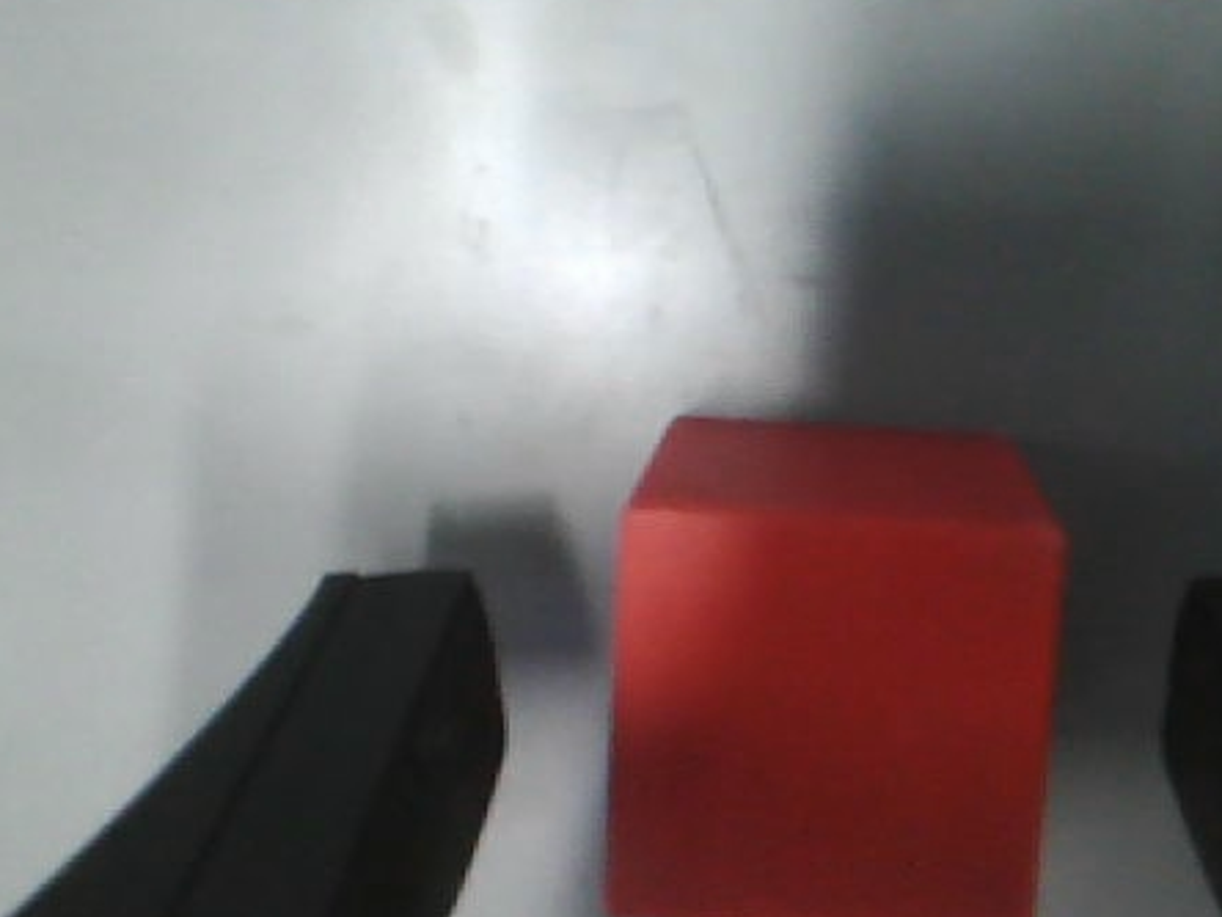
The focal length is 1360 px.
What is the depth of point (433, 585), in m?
0.116
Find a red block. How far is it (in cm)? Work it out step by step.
Pixel: (838, 629)
Opposite edges: (616, 666), (1053, 692)
Size in pixels = √((1053 − 616)² + (692 − 666)²) = 438 px
Real size ≈ 3.5 cm
Depth = focal length × real size ÷ size in pixels = 1360 × 3.5 ÷ 438 = 10.9 cm
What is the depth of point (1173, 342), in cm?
13.6
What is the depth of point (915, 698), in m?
0.110
